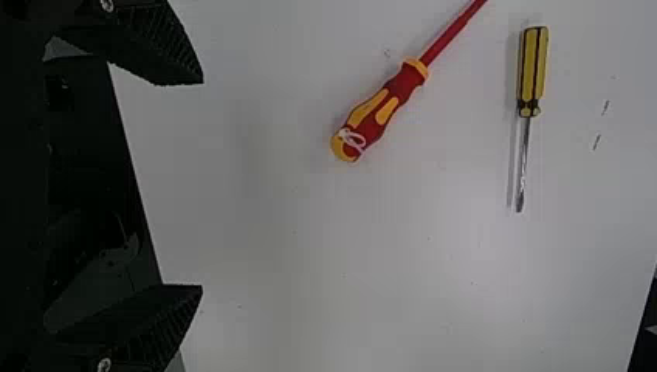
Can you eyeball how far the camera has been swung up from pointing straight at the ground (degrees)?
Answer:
22
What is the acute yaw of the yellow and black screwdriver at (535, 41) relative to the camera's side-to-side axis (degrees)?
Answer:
79
